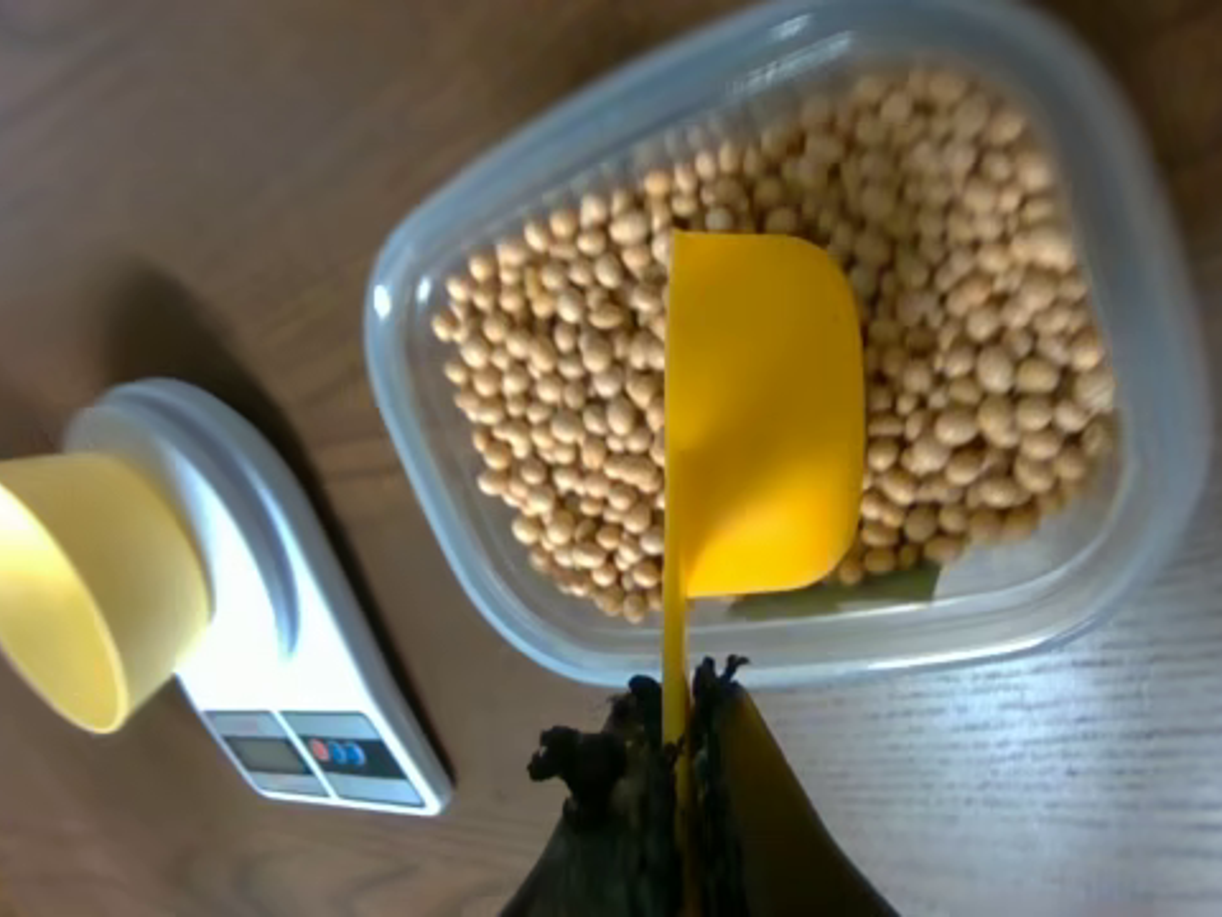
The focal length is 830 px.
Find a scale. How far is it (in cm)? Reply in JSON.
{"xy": [299, 704], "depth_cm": 37.5}
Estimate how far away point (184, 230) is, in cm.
33.0
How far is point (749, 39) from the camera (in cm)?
13.5
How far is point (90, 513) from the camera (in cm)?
30.4
